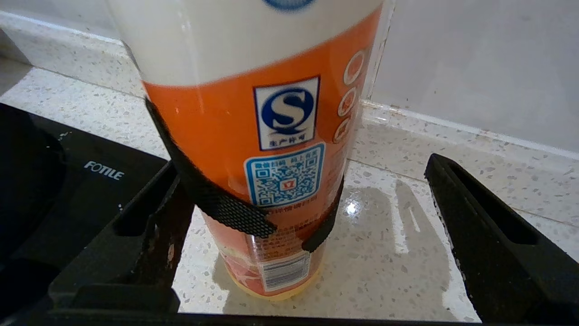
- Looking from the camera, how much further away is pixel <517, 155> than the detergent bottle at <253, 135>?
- 4.9 inches
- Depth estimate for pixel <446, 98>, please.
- 7.7 inches
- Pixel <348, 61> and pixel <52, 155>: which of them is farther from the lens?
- pixel <52, 155>
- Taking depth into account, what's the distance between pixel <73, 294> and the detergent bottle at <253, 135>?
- 2.0 inches
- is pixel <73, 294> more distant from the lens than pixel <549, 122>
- no
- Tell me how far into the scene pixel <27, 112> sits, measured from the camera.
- 8.9 inches
